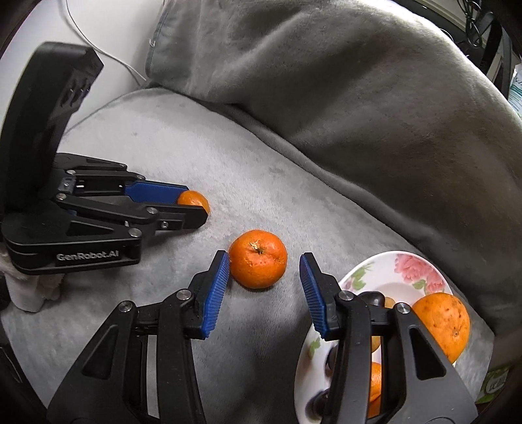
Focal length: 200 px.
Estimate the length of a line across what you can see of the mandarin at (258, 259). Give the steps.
Real span ≈ 4.2 cm
Opposite edges: (254, 229), (262, 289)
Apparent span = sqrt((262 - 254)^2 + (289 - 229)^2) = 61 px
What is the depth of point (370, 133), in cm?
15.7
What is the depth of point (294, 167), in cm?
21.9
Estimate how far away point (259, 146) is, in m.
0.231
